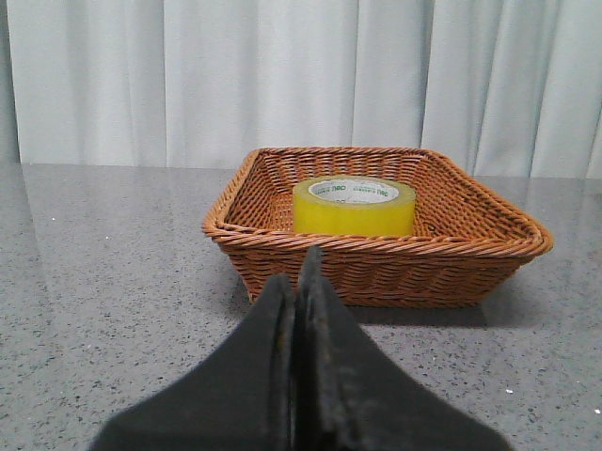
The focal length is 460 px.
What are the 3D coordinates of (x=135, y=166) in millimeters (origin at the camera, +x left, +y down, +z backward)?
(289, -66, -805)

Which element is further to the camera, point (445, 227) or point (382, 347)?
point (445, 227)

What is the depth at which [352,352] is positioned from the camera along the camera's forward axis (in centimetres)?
8.0

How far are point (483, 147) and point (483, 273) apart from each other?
1.707ft

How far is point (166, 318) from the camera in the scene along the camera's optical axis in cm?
32.7

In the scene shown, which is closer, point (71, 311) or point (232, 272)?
point (71, 311)

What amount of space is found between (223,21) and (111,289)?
506mm

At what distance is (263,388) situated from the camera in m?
0.067

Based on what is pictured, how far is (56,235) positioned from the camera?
481mm

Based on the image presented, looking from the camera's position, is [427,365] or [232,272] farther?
[232,272]

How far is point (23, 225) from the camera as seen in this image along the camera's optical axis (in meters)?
0.508

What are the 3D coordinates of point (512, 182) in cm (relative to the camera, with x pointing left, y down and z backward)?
(-33.8, -3.5, -74.6)

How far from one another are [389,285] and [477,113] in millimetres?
536

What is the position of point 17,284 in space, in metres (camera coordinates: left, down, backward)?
(0.228, 0.064, -0.373)

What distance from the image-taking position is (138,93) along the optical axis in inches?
29.99

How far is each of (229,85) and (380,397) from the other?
73.7 cm

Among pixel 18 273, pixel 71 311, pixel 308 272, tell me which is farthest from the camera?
pixel 18 273

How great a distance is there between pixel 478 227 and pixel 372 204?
9.8cm

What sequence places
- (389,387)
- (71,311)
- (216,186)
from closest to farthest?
(389,387), (71,311), (216,186)

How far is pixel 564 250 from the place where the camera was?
0.466m

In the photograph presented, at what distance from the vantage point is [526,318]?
336 millimetres

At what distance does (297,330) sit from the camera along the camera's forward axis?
106 mm

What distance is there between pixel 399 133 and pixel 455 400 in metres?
0.571
